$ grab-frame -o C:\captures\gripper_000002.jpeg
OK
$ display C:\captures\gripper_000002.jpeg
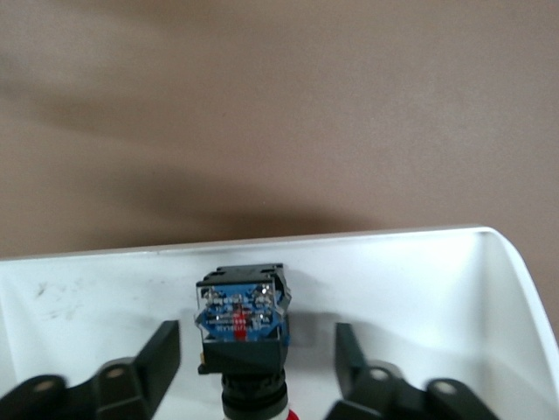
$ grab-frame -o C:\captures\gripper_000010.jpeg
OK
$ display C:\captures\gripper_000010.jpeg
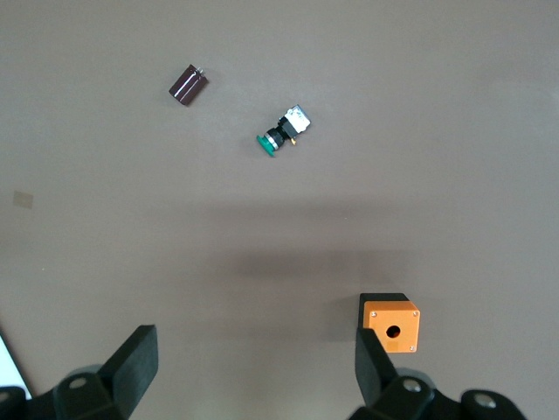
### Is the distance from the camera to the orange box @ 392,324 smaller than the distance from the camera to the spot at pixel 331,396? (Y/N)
Y

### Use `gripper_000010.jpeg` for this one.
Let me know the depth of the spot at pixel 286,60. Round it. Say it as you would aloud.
Fifty centimetres

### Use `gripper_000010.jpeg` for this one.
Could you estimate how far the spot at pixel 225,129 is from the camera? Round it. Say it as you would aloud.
Fifty-one centimetres

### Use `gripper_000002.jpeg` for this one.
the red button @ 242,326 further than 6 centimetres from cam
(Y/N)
Y

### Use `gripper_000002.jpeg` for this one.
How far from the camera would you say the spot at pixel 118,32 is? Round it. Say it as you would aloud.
Thirty centimetres

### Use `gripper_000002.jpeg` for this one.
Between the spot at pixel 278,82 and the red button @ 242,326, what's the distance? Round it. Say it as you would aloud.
Twenty-two centimetres

